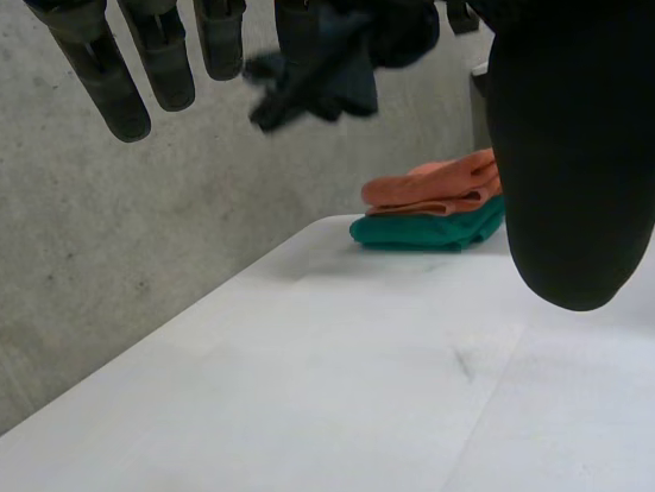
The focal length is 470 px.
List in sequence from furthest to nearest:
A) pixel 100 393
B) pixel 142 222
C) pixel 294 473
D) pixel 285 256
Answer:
pixel 285 256 → pixel 142 222 → pixel 100 393 → pixel 294 473

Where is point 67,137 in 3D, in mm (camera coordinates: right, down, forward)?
(-371, -155, 643)

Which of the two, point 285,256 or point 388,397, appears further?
point 285,256

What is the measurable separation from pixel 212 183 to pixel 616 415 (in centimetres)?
68.5

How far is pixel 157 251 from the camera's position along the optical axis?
29.61 inches

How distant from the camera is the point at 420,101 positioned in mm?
1400

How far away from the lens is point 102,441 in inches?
19.65

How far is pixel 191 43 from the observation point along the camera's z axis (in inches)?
31.41

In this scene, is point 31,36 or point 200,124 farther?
point 200,124

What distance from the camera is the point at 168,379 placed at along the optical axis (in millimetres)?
580

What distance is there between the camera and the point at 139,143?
727mm

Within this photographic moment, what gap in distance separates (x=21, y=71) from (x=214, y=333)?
1.444 ft

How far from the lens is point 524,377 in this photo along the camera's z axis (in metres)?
0.404

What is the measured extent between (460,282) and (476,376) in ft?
0.584

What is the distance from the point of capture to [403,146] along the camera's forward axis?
1.323m

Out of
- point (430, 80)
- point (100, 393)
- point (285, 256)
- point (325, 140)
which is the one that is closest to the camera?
point (100, 393)

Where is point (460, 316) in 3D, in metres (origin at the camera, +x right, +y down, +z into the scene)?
(0.144, 0.077, 0.515)

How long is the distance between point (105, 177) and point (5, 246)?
166 millimetres

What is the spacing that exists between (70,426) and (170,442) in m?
0.179

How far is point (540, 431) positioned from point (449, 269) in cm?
29.0

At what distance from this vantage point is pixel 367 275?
2.233 feet

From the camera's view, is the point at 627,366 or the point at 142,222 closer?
the point at 627,366

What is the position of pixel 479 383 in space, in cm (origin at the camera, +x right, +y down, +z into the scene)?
(13.2, 12.0, 41.4)
